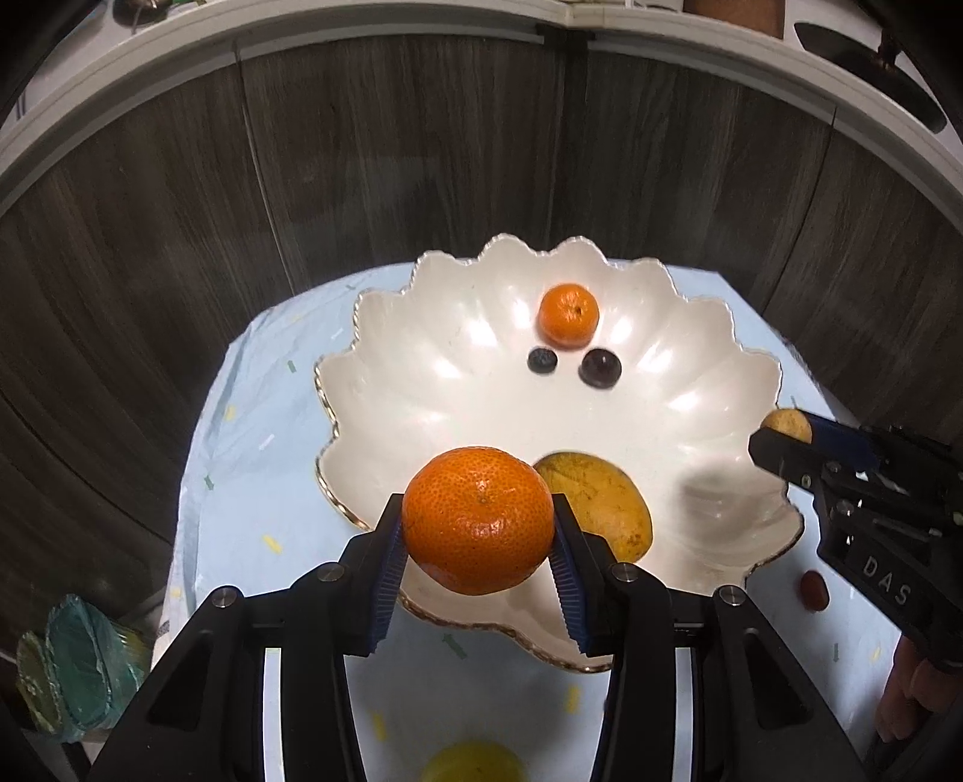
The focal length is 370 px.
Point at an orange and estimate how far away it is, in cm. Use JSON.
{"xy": [476, 511], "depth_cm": 9.1}
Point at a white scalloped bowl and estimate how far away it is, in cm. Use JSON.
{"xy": [433, 376], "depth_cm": 24.7}
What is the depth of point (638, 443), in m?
0.228
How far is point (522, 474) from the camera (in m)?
0.101
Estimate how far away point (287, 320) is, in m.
0.308
